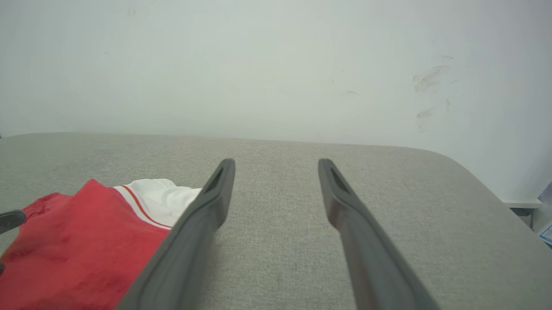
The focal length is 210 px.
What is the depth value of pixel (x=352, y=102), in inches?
21.6 inches
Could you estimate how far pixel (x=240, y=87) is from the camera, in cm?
55.3 centimeters
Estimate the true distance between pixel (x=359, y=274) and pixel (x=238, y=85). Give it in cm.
54.7 centimeters
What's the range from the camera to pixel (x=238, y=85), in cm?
55.1 centimeters
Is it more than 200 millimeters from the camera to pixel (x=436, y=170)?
yes
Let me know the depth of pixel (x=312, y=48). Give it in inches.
19.5 inches
